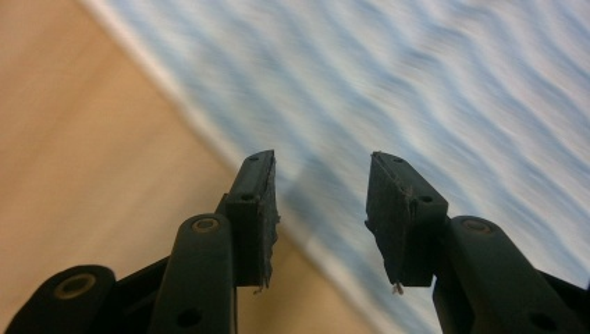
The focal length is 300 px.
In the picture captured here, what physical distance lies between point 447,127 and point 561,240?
7.6 centimetres

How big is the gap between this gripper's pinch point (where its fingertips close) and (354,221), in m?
0.044

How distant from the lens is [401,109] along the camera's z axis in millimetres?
155

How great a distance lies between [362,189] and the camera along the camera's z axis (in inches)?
5.92

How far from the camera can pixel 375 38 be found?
0.160 m

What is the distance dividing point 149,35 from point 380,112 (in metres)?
0.130

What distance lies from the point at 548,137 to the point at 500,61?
45mm

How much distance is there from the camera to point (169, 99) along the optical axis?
0.158 m

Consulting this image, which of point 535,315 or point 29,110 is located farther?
point 29,110

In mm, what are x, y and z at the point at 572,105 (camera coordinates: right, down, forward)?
(142, -32, 154)

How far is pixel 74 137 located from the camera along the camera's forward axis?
15.6 cm

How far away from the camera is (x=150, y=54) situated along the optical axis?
161 mm

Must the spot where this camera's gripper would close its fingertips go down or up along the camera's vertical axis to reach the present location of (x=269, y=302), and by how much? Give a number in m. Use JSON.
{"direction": "down", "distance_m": 0.057}

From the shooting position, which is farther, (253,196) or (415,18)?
(415,18)

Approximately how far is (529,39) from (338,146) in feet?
0.384

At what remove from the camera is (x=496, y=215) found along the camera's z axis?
0.482 feet

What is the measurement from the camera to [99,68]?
6.33 inches

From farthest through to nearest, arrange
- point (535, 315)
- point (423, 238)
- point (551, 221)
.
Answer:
1. point (551, 221)
2. point (423, 238)
3. point (535, 315)

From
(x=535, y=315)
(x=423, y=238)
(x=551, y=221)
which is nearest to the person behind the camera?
(x=535, y=315)

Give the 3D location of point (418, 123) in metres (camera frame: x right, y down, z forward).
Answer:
(0.063, -0.023, 0.154)

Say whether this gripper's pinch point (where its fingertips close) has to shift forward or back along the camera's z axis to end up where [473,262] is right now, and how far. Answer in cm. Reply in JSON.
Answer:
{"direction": "back", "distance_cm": 5.4}

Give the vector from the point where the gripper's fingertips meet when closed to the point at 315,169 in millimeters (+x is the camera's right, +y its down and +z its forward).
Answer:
(0, -7, 38)

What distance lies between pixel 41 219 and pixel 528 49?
10.46 inches

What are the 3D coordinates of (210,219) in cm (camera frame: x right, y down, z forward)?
(-2.1, 1.3, 7.4)

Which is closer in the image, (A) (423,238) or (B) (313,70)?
(A) (423,238)

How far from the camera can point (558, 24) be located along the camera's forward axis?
0.159 m
